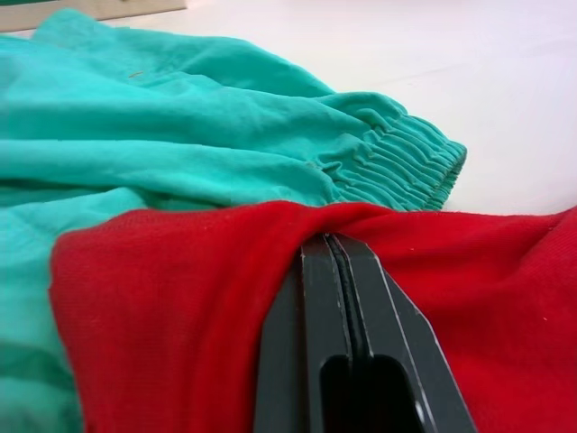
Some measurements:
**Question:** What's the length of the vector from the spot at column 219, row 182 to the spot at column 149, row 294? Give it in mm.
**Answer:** ~66 mm

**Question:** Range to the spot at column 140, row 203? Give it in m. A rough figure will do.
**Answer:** ~0.13 m

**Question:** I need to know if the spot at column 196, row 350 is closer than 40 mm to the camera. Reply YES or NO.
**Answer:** NO

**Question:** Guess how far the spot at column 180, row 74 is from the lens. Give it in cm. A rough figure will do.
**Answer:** ~21 cm

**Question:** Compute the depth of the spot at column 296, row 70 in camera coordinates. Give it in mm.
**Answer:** ~197 mm

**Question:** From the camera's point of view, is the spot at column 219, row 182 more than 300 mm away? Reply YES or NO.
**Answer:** NO

